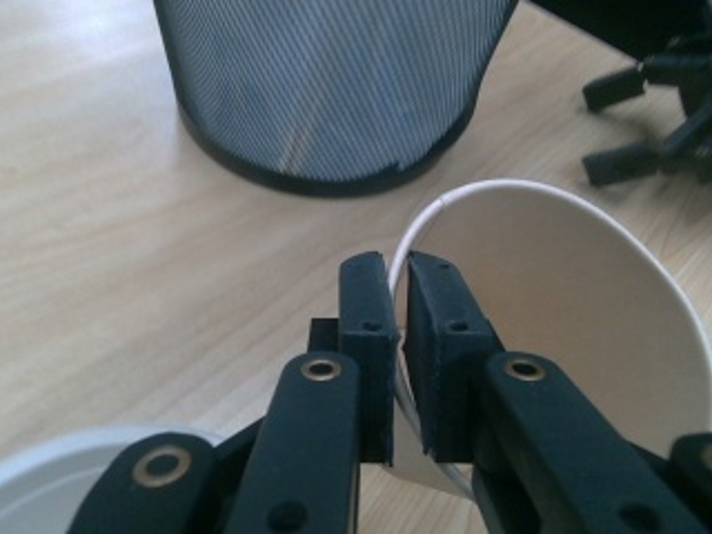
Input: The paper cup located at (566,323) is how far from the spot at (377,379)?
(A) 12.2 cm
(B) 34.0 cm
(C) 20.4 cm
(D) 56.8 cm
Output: (A) 12.2 cm
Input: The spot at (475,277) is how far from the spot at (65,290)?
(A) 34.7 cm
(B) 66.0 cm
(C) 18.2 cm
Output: (C) 18.2 cm
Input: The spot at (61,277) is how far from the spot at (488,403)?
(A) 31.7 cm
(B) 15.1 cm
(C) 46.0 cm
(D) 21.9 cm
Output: (D) 21.9 cm
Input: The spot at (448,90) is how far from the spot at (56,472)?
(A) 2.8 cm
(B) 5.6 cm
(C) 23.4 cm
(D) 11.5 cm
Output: (C) 23.4 cm
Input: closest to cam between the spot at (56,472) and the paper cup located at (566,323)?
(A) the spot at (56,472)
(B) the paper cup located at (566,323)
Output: (A) the spot at (56,472)
